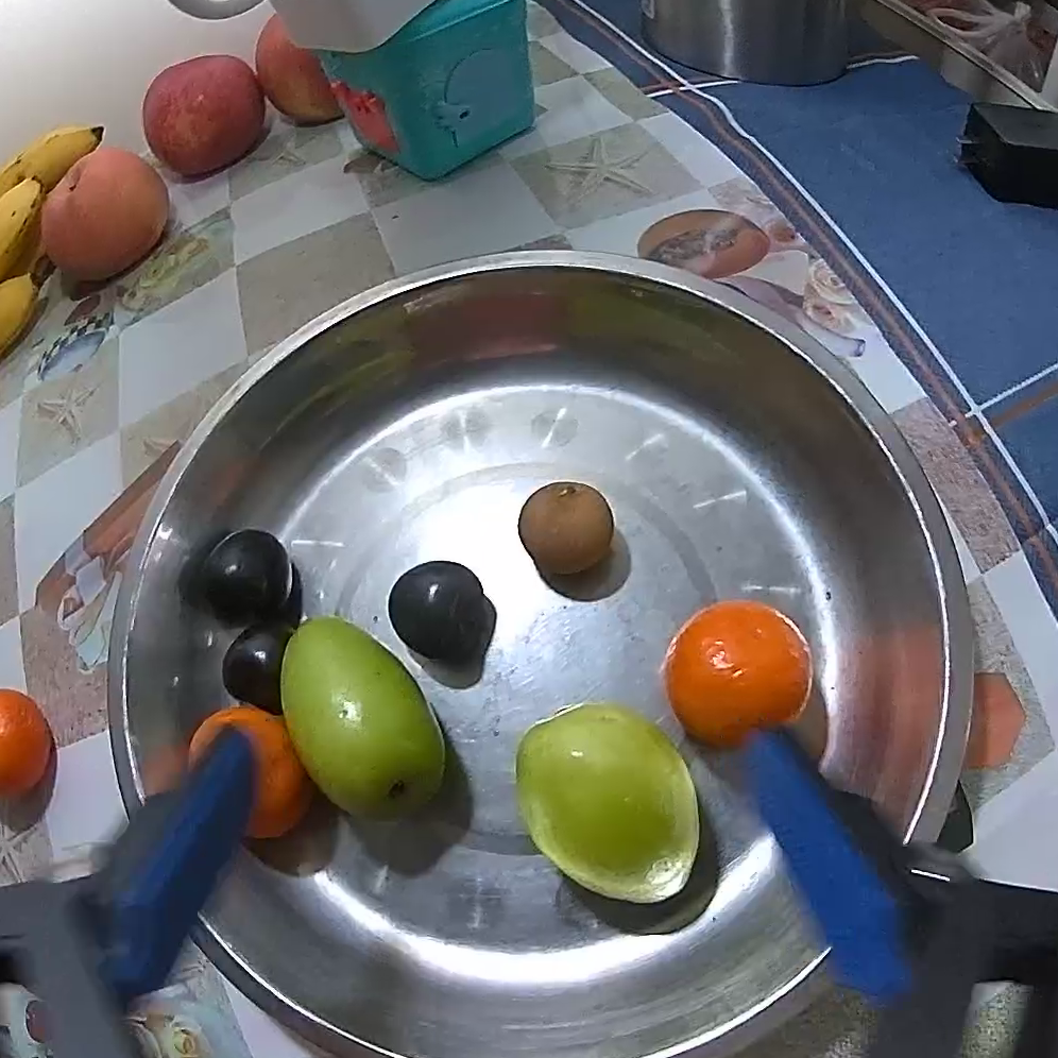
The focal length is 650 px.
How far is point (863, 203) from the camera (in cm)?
22.0
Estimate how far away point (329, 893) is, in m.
0.16
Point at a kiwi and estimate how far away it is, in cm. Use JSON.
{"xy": [565, 527], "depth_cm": 16.9}
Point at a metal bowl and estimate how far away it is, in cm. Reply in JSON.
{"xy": [394, 437], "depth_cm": 21.0}
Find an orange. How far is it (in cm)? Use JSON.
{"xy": [736, 671], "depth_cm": 14.1}
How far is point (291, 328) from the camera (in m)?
0.24
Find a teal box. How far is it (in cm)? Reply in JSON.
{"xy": [447, 91], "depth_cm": 21.8}
